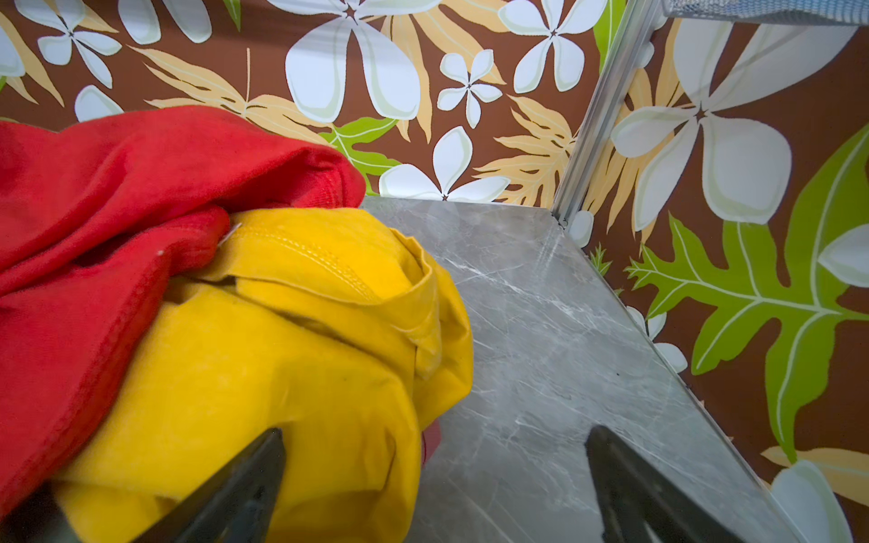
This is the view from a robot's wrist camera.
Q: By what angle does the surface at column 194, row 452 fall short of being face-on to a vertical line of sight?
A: roughly 41 deg
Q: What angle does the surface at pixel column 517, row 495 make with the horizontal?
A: roughly 0 deg
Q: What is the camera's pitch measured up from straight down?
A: roughly 52 deg
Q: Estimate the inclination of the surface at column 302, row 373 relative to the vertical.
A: roughly 48 deg
